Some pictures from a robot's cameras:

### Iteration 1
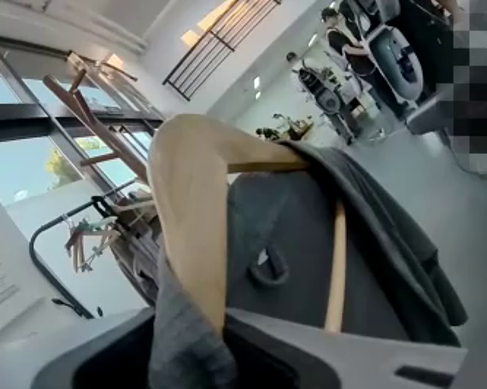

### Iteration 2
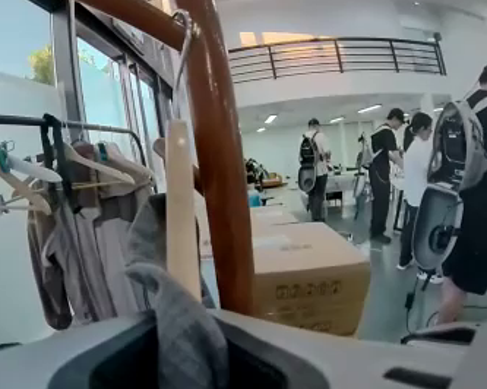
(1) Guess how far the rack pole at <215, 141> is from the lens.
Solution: 0.5 ft.
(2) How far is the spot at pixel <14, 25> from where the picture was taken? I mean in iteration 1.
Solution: 4.8 ft.
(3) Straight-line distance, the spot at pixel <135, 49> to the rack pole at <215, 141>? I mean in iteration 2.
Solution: 7.7 ft.
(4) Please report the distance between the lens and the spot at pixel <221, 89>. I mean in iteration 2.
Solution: 0.4 ft.
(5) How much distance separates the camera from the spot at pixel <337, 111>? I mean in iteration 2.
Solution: 18.6 ft.
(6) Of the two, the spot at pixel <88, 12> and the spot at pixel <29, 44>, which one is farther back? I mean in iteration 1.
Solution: The spot at pixel <88, 12>.
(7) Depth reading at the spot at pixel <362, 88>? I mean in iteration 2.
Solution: 16.1 ft.
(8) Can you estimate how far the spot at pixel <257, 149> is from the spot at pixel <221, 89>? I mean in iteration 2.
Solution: 19.2 ft.
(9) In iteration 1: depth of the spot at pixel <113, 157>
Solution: 1.5 ft.
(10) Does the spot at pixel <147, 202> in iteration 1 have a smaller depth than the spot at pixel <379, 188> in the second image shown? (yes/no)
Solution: Yes.
